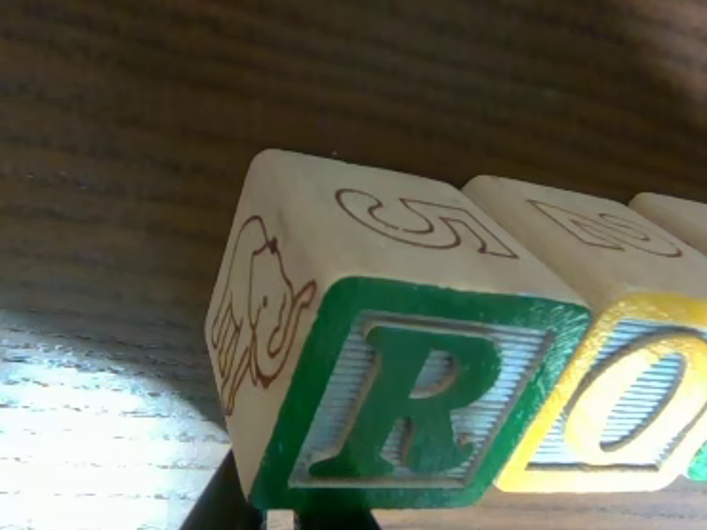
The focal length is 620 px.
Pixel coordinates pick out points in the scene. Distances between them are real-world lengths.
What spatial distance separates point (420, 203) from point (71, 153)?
41mm

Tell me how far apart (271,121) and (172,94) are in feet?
0.04

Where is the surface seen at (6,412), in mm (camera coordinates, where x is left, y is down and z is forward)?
(49, 21, 83)

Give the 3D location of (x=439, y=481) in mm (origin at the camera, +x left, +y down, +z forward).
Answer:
(-9, 24, 69)

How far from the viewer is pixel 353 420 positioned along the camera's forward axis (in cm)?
6.1

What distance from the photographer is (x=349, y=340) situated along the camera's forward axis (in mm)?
56

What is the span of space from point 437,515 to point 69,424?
79 millimetres

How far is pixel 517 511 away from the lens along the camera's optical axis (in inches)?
5.56

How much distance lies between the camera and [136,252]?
77 millimetres

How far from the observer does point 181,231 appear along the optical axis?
0.08 metres

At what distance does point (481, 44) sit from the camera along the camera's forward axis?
0.261ft

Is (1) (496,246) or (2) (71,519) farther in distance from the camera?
(2) (71,519)

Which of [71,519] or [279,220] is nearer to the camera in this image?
[279,220]

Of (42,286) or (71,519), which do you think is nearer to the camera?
(42,286)

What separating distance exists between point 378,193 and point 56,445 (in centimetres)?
6.2

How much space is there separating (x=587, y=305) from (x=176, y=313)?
0.05m

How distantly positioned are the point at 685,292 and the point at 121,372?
7.1 cm

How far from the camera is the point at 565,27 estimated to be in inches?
3.26

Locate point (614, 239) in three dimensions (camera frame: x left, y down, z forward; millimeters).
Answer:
(-32, -3, 80)

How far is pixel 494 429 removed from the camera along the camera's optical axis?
2.67 inches

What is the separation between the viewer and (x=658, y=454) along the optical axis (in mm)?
83
